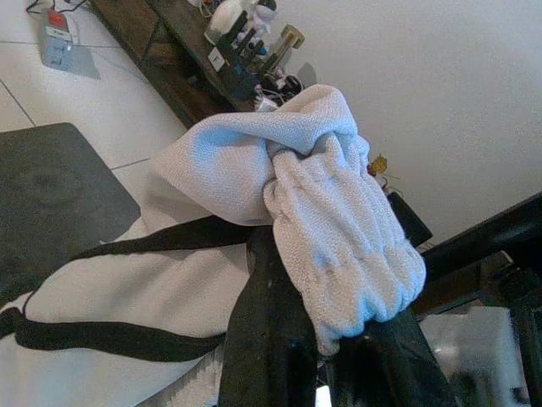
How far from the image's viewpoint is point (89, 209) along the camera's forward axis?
60.6 centimetres

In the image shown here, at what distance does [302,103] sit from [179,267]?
0.070 m

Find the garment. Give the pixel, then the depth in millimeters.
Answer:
(326, 196), 72 millimeters

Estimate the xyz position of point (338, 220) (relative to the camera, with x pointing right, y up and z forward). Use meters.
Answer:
(0.013, -0.004, 0.069)

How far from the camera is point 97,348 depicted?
0.130 meters

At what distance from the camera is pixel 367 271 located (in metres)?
0.065

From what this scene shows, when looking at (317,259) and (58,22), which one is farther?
(58,22)

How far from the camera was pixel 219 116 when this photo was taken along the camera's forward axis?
87mm

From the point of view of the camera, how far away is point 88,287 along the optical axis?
13.6cm

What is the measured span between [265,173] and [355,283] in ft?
0.120

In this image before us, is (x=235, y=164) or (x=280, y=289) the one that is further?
(x=235, y=164)

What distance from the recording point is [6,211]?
527 mm

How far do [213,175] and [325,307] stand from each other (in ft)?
0.143

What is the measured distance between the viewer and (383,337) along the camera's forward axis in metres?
0.059

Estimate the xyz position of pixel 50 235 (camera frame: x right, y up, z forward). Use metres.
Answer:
(-0.357, -0.053, 0.546)

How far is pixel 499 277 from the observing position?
994mm

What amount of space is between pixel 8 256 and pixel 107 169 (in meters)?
0.249

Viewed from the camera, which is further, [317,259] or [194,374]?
[194,374]
